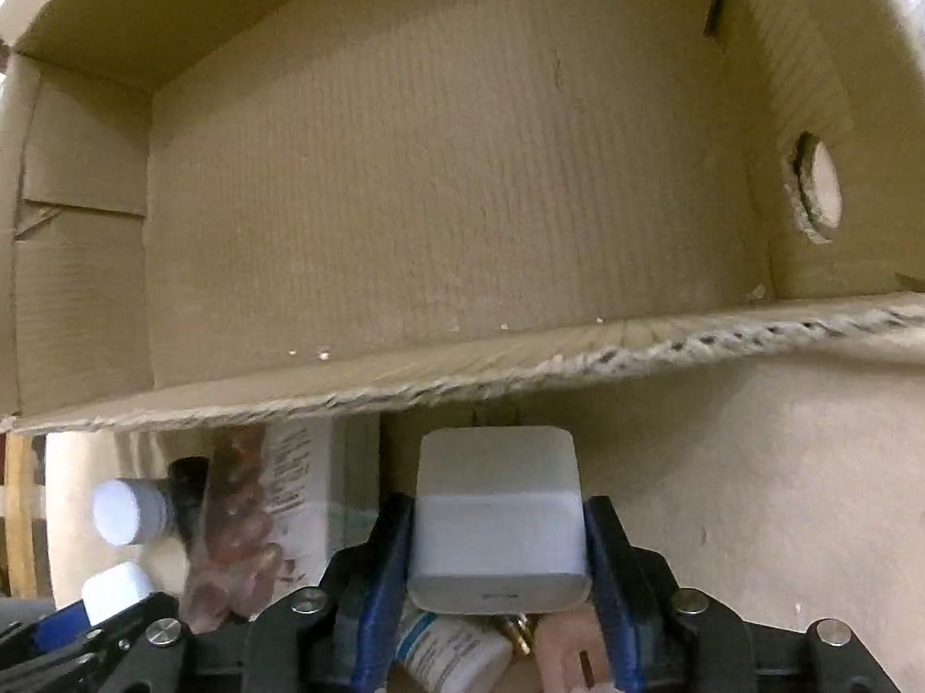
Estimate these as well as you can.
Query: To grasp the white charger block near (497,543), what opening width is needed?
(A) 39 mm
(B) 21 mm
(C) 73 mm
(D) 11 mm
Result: A
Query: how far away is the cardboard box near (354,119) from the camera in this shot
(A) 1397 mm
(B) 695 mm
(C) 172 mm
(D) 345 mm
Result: C
